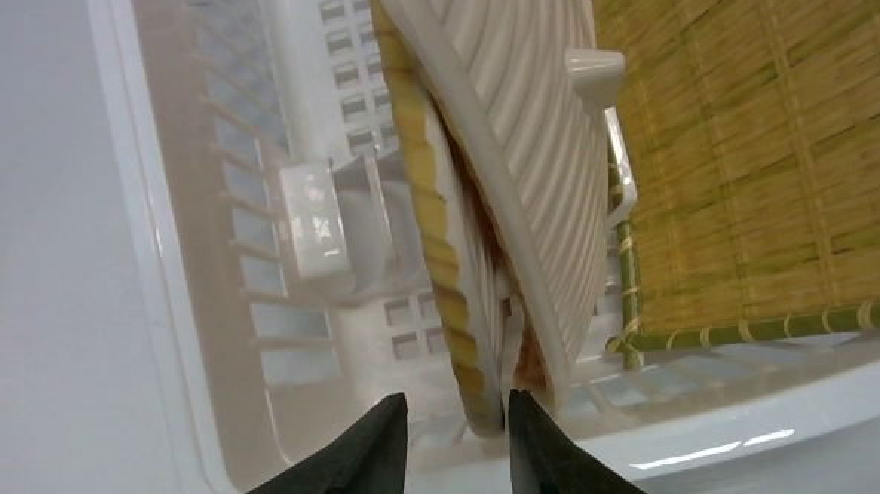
* **forward reach from fingertips to the white dish rack at <312, 297> (centimetres):** 11.9
* **the white dish rack at <312, 297> offset from gripper (L/R) (centimetres; positive means right):** -7.6
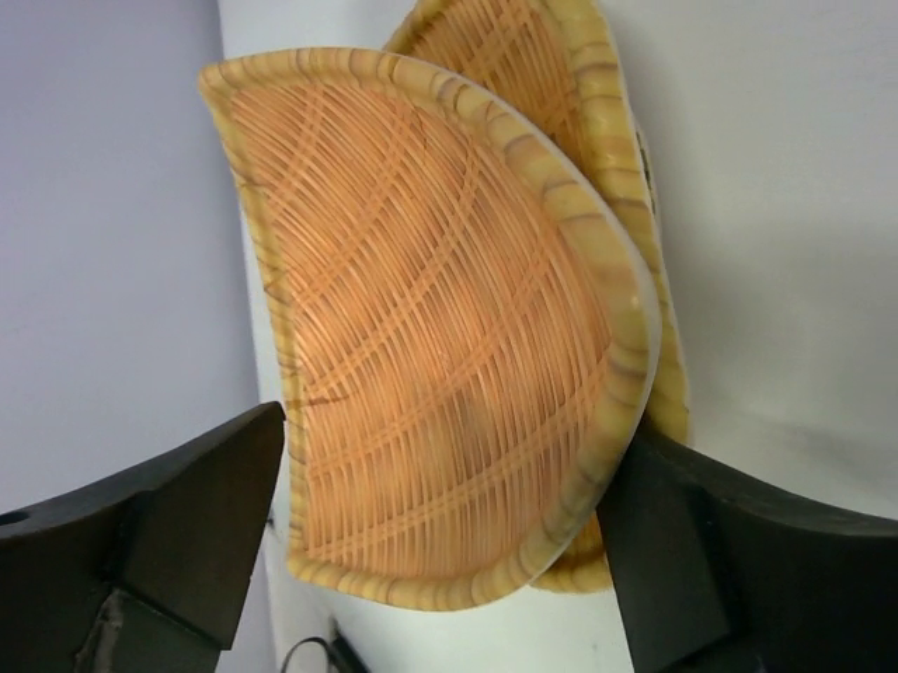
* **forward reach from fingertips to the rounded-square tan woven plate at <463, 302> (centimetres):** 5.3
* **the rounded-square tan woven plate at <463, 302> offset from gripper (L/R) (centimetres; positive means right):** 1.0
